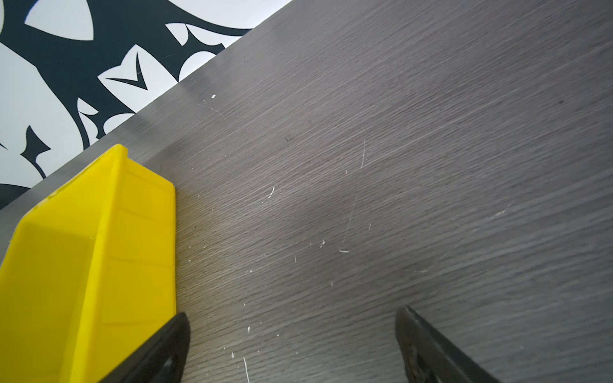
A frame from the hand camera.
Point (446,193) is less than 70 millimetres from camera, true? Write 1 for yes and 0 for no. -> 0
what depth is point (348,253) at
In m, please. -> Around 0.16 metres
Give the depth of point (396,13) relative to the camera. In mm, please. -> Around 240 millimetres
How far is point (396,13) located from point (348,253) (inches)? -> Around 10 inches
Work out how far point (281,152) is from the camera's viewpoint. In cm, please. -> Around 23 centimetres
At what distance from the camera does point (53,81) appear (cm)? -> Around 41 centimetres
